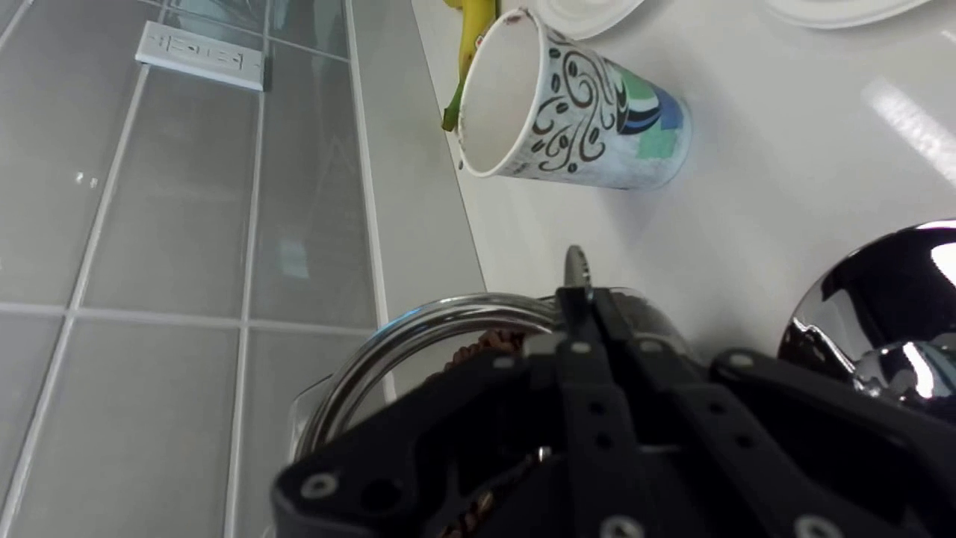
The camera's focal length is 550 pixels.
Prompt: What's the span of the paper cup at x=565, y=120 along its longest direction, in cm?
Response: 13.0 cm.

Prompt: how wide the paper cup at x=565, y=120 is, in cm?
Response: My estimate is 7.0 cm.

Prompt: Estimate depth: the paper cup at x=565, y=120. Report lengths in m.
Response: It's roughly 0.266 m from the lens.

